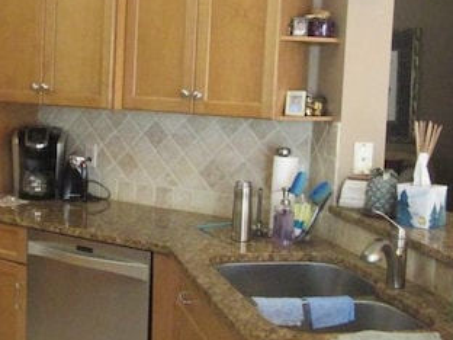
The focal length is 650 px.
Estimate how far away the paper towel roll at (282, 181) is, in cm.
263.3
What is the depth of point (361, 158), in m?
2.53
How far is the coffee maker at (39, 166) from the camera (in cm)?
314.6
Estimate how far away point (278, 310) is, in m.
1.90
